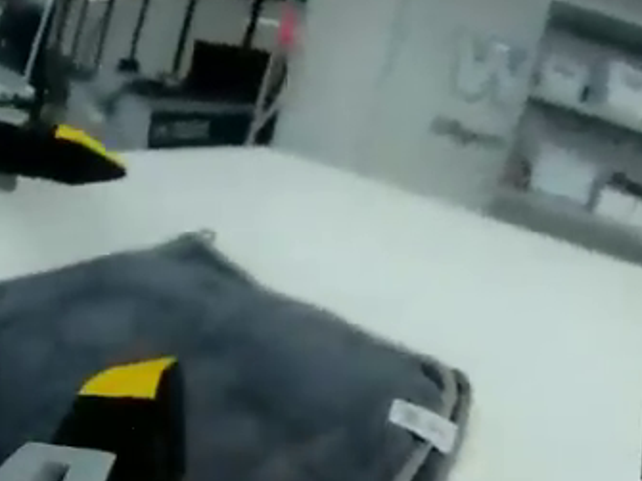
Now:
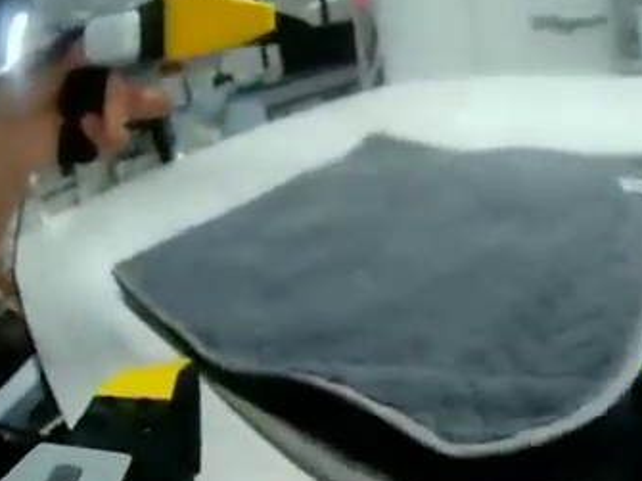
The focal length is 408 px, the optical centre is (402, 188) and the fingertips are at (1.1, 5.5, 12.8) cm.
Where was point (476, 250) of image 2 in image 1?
[211, 445]
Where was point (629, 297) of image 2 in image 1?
out of view
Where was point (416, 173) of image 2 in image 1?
[208, 313]
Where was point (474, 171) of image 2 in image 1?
[261, 336]
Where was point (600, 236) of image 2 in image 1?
out of view
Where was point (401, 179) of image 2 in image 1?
[192, 314]
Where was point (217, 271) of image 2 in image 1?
[1, 358]
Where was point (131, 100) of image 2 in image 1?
out of view
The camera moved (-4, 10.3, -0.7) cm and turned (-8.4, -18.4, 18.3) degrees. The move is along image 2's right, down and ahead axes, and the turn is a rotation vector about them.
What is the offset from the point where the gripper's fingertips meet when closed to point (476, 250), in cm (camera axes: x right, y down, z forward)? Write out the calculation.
In image 1: (211, 445)
Lens distortion: too large to triangulate
Depth by eye ≈ 23.7 cm
Right of the camera = (x − centre x) × depth / focal length = (476 − 402) × 23.7 / 408 = 4.3 cm
Down from the camera = (y − centre y) × depth / focal length = (250 − 188) × 23.7 / 408 = 3.6 cm
From the fingertips = (right, down, depth) − fingertips = (4.3, 3.6, 23.7) − (1.1, 5.5, 12.8) = (3.2, -1.9, 10.9) cm
Between the fingers? no
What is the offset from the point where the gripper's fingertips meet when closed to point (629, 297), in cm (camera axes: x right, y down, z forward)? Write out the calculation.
In image 1: out of view, so can't triangulate
Depth by eye ≈ 15.8 cm
Right of the camera ≈ 10.2 cm
Down from the camera ≈ 4.9 cm
From the fingertips = (right, down, depth) − fingertips = (10.2, 4.9, 15.8) − (1.1, 5.5, 12.8) = (9.1, -0.6, 3.0) cm
Between the fingers? no
